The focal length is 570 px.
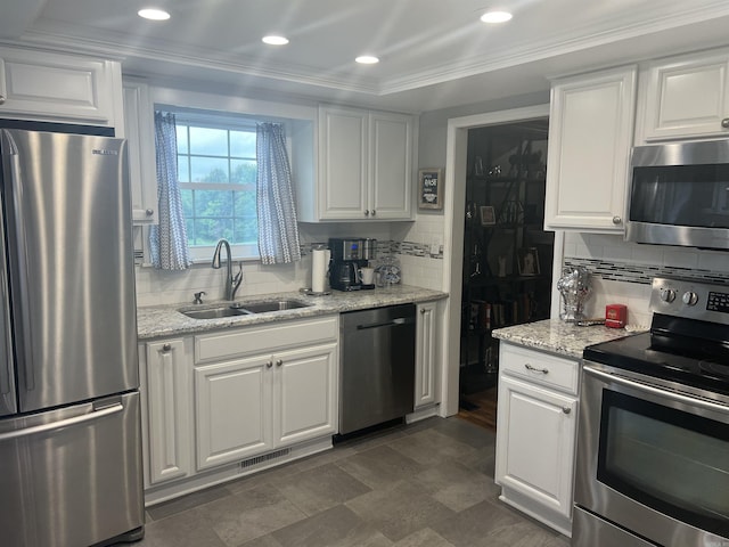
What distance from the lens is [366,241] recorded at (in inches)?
159

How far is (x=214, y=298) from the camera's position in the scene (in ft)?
11.8

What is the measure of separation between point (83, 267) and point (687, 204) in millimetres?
2471

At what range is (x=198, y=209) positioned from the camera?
141 inches

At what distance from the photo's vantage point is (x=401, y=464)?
336 cm

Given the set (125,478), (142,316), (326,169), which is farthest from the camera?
(326,169)

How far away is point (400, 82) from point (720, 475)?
2.47m

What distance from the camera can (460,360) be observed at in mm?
4586

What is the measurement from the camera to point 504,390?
9.35ft

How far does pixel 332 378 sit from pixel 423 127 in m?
1.94

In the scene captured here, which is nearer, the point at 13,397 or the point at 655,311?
the point at 13,397

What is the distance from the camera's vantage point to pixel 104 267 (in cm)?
234

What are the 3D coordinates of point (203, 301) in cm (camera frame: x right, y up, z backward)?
(-100, -17, -354)

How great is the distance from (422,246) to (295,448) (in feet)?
5.53

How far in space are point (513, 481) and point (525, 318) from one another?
226cm

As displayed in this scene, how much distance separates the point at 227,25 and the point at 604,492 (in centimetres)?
253

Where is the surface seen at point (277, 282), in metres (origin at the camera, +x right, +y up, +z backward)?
(-0.60, -0.06, -3.88)

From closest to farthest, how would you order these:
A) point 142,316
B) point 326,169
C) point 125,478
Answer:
point 125,478, point 142,316, point 326,169

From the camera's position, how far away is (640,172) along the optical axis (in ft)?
8.11

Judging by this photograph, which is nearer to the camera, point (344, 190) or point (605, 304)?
point (605, 304)

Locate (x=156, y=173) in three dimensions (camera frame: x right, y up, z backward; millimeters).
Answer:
(-1163, 557, -3172)

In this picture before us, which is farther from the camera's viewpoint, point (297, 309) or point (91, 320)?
point (297, 309)

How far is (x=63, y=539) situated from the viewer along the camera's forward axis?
238 centimetres
